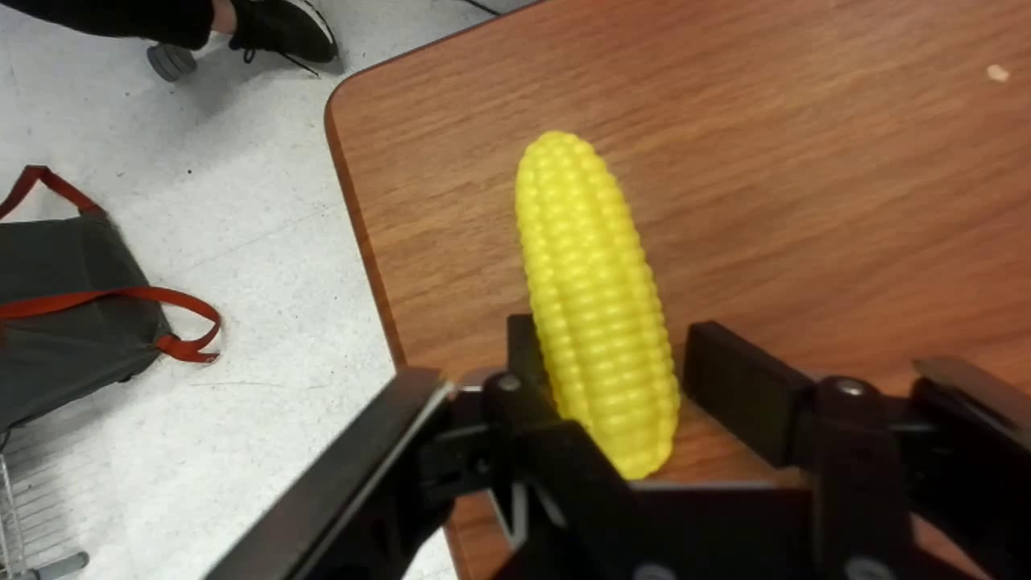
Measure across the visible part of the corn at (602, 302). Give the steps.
Actual size ≈ 3.4 cm
Edges: (534, 319), (656, 290)
Size in pixels = √((656 - 534)² + (319 - 290)²) = 125 px
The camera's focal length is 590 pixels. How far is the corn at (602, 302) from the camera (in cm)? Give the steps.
Depth = focal length · actual size / size in pixels = 590 · 3.4 / 125 = 16.0 cm
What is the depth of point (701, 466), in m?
0.168
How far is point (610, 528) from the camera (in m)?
0.077
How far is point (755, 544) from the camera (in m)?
0.084
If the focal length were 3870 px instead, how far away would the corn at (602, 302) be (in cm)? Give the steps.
Depth = focal length · actual size / size in pixels = 3870 · 3.4 / 125 = 105.3 cm
